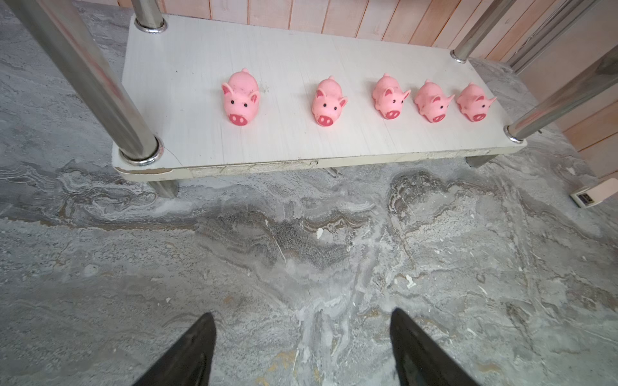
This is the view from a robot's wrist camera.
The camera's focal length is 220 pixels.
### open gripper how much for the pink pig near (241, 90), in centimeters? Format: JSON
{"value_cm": 3}

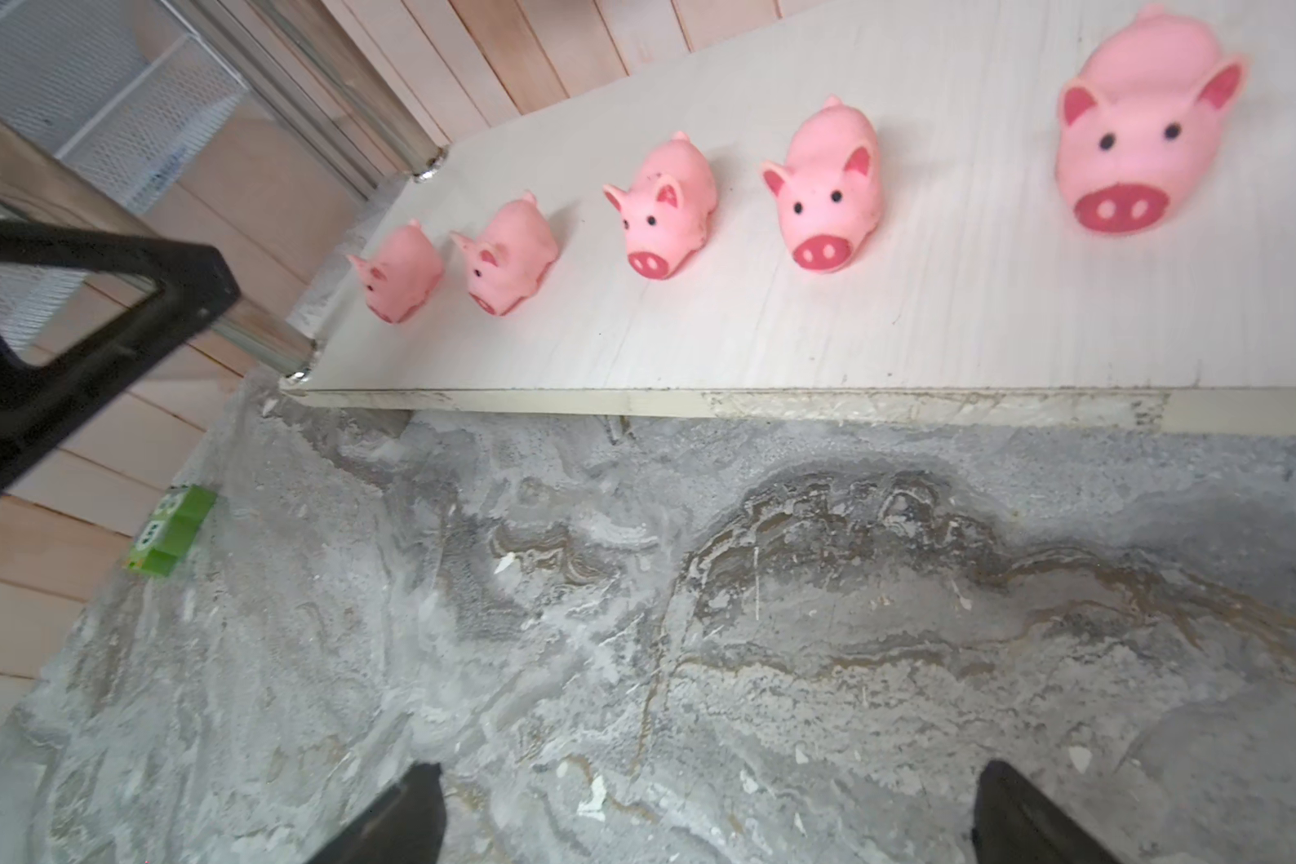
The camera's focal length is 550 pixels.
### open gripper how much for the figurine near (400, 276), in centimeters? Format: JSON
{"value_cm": 4}

